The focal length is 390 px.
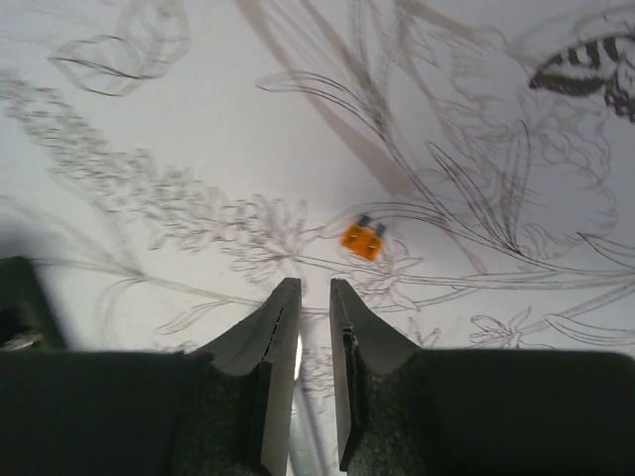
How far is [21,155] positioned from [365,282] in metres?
0.183

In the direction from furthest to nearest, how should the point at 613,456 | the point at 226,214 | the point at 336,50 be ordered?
1. the point at 226,214
2. the point at 336,50
3. the point at 613,456

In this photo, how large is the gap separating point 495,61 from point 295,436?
217 mm

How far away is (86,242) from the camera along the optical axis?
20.1 centimetres

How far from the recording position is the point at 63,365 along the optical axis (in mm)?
34

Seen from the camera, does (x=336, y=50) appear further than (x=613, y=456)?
Yes

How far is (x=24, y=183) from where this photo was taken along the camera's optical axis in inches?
7.68

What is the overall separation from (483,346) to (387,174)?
0.105m

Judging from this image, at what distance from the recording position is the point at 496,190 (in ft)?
0.605

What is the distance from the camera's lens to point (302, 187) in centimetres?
18.8

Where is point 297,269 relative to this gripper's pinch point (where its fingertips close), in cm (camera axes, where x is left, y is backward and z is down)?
(0.6, -5.0, -0.3)

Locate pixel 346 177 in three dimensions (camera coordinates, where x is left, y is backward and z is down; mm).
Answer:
(-12, -186, -30)

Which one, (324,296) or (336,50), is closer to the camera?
(336,50)

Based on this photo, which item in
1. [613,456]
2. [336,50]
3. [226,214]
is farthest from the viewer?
[226,214]

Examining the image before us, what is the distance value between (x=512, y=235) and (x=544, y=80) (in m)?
0.071

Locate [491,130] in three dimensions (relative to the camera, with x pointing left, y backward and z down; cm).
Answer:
(-7.8, -17.7, -5.0)

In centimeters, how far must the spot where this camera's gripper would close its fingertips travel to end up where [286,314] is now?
4.6

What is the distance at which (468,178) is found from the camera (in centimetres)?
18.3

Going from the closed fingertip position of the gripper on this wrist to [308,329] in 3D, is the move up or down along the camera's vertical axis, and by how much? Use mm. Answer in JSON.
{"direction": "down", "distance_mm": 30}

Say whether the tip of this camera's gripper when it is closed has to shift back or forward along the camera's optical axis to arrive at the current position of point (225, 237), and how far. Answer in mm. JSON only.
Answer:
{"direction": "forward", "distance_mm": 48}

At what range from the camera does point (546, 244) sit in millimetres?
190

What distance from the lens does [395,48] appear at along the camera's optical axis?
0.559 feet

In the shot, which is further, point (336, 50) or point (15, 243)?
point (15, 243)

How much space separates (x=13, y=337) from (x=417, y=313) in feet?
0.683

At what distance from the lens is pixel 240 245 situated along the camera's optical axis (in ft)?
0.649

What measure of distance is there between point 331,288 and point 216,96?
0.342 ft

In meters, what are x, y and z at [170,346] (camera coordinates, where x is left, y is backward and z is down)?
(0.083, -0.215, 0.059)
